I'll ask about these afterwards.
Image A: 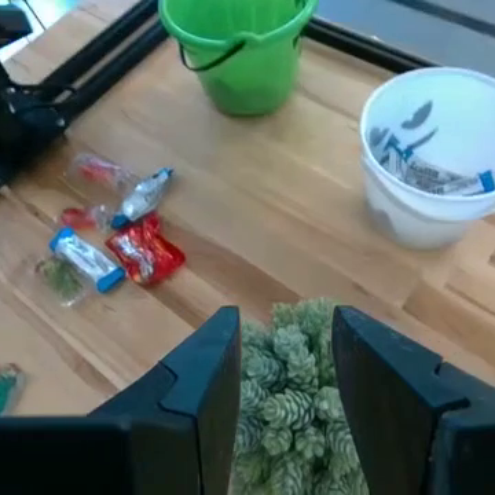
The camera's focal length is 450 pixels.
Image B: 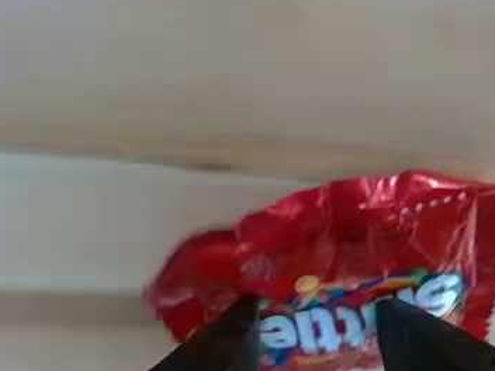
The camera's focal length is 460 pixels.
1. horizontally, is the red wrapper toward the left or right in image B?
Right.
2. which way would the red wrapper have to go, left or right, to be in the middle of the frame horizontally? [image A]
Right.
